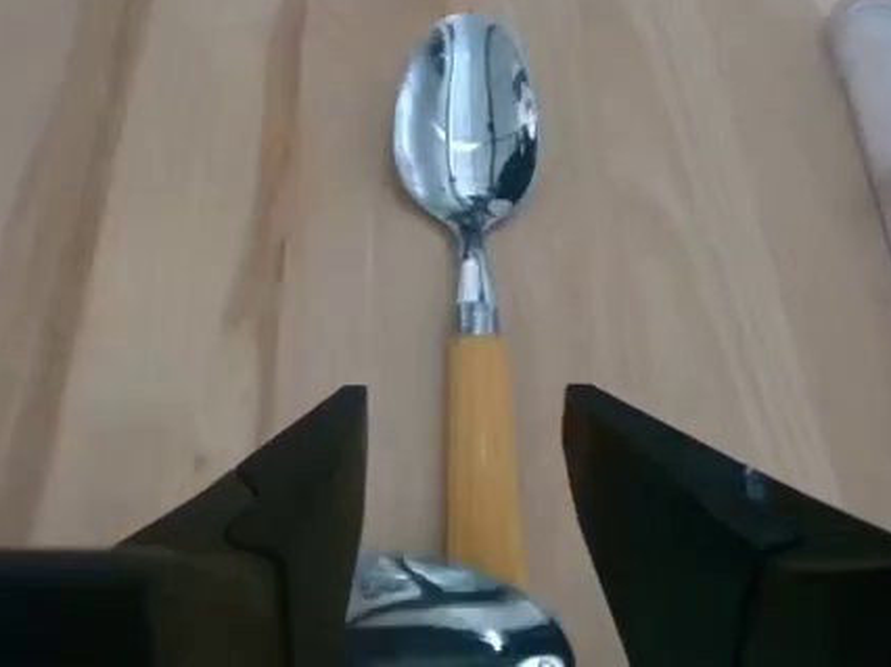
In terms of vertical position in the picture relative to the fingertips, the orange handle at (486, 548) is further down.
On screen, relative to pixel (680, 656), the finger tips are higher.
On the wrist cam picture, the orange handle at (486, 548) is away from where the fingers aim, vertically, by 1.7 inches down.
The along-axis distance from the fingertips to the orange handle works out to 0.6 inches.
